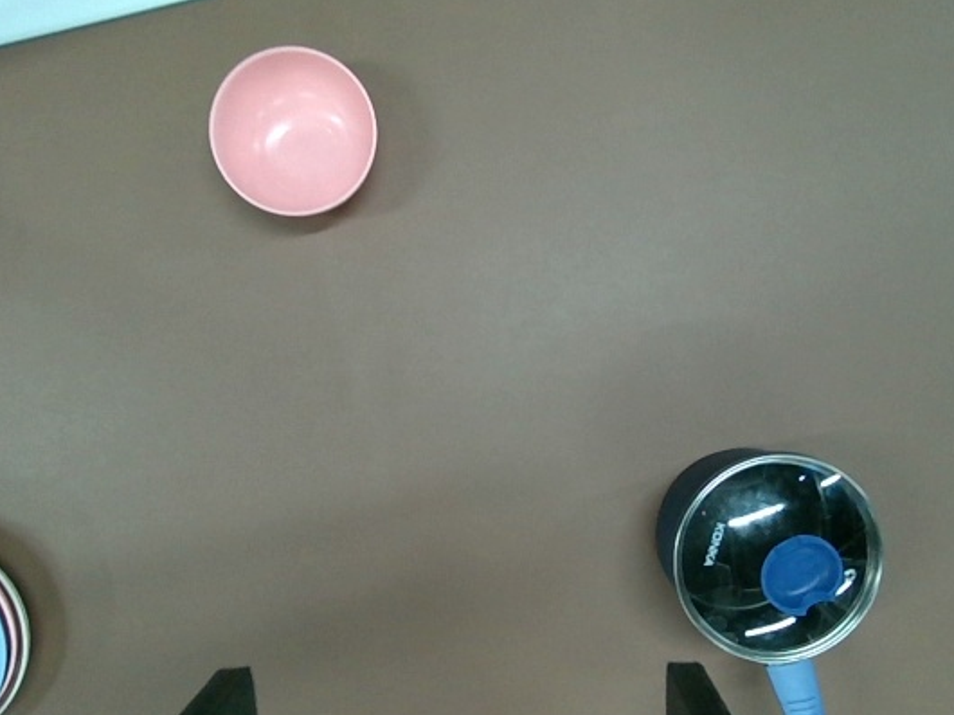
Can I get the width of the pink plate at (294, 119)?
(1) 13 centimeters
(2) 4 centimeters
(3) 2 centimeters
(4) 8 centimeters
Answer:
(1)
